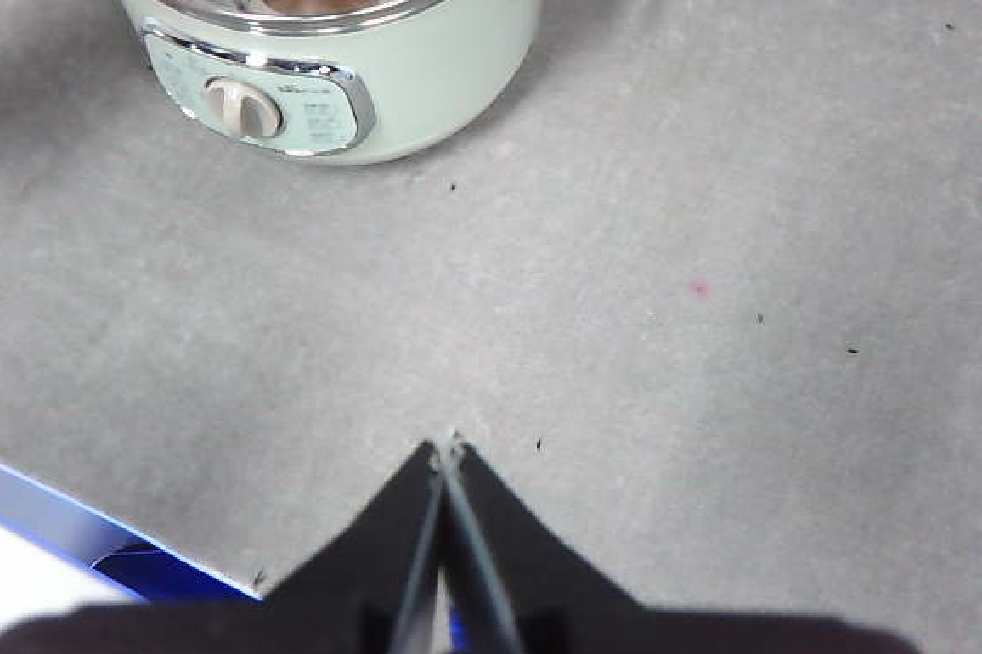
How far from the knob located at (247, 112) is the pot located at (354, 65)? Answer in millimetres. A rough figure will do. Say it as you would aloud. Sixty-three millimetres
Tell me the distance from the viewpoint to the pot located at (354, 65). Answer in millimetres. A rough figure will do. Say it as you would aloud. Three hundred seventy-one millimetres
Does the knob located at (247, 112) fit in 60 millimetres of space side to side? Yep
